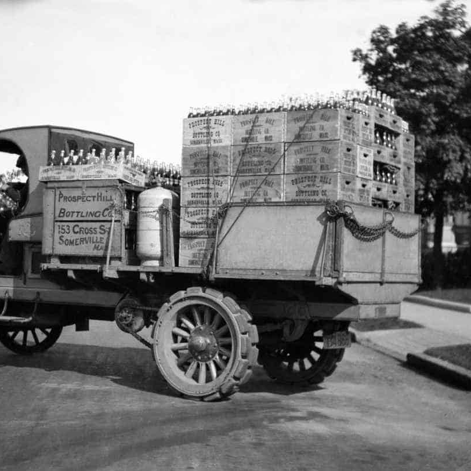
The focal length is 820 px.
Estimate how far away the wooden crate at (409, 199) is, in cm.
882.0
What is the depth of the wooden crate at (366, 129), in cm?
796.5
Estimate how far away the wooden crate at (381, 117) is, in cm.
828.9
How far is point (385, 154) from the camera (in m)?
8.391
